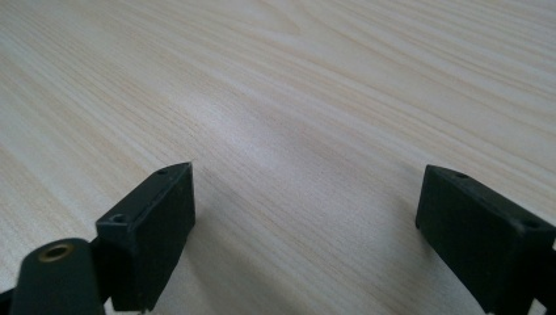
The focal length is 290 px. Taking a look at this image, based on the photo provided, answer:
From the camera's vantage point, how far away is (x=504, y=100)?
13.1cm

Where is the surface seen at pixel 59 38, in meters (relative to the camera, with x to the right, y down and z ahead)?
(-0.117, -0.064, 0.152)

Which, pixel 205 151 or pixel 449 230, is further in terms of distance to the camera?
pixel 205 151

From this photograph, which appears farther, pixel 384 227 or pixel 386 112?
pixel 386 112

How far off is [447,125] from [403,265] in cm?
6.7

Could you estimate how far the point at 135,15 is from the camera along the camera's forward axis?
0.531ft

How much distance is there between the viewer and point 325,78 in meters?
0.138

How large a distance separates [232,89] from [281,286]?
0.088m

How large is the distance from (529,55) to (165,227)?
0.613 feet

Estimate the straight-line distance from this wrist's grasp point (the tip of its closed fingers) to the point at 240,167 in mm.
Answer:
24

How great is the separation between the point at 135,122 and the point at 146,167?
0.079 ft

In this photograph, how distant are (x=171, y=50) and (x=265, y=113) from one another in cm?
6.5

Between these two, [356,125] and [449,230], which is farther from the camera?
[356,125]

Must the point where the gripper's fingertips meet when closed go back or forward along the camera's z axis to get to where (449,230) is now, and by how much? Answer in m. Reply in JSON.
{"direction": "back", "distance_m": 0.040}

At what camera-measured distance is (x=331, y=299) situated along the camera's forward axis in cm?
9.2

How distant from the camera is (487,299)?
0.203 ft

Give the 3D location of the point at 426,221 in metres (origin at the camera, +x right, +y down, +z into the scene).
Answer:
(0.049, 0.021, 0.092)

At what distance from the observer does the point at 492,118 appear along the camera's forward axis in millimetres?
126

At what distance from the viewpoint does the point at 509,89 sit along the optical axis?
0.134 metres

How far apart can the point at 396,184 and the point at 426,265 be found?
3.0cm

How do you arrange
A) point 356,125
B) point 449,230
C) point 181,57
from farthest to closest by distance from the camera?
point 181,57 → point 356,125 → point 449,230

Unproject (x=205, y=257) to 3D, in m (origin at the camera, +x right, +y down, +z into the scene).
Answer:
(-0.025, 0.035, 0.098)

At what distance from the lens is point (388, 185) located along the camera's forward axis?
0.364 ft

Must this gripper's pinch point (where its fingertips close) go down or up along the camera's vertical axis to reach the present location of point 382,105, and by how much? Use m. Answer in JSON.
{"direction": "up", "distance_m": 0.030}

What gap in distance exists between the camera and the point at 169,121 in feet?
0.413

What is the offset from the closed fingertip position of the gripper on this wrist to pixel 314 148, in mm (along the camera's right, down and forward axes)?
(6, -10, 7)

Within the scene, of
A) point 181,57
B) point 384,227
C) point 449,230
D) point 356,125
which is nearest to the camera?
point 449,230
